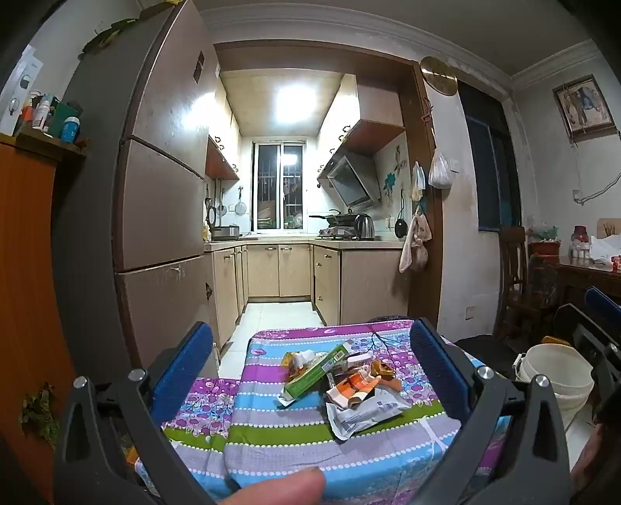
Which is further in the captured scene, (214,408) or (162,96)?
(162,96)

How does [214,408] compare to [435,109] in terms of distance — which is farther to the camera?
[435,109]

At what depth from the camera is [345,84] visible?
169.0 cm

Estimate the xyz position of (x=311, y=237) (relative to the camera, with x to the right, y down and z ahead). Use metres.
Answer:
(-0.024, -0.253, 3.128)

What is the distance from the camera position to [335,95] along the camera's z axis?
209.0cm

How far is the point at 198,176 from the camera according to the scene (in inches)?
35.66

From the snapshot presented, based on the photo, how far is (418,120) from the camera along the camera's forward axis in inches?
51.16

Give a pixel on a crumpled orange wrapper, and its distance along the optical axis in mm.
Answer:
(355, 389), 365 mm

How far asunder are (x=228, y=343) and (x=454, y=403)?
1.976 m

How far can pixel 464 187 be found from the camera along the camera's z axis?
1299mm

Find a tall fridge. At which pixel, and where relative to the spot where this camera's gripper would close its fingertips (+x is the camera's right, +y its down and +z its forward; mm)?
(163, 202), offset (-467, -203, 495)

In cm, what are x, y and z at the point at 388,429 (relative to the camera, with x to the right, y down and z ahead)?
(12.5, 28.7, 30.2)

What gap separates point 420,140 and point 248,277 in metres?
2.472

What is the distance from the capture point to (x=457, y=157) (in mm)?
1278

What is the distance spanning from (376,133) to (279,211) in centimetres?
206.9

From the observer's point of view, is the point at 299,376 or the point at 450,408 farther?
the point at 299,376

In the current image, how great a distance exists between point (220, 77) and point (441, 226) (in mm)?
2209

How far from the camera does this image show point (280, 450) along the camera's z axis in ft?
0.880

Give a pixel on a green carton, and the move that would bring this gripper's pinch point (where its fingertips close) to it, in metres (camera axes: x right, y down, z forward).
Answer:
[316,371], offset (0.008, 0.182, 0.281)

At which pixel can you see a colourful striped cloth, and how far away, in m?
(295, 451), 0.268 m

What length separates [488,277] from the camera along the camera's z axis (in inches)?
54.60

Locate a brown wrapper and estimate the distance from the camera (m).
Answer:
[384,369], 0.413 m

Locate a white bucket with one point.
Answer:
(555,379)
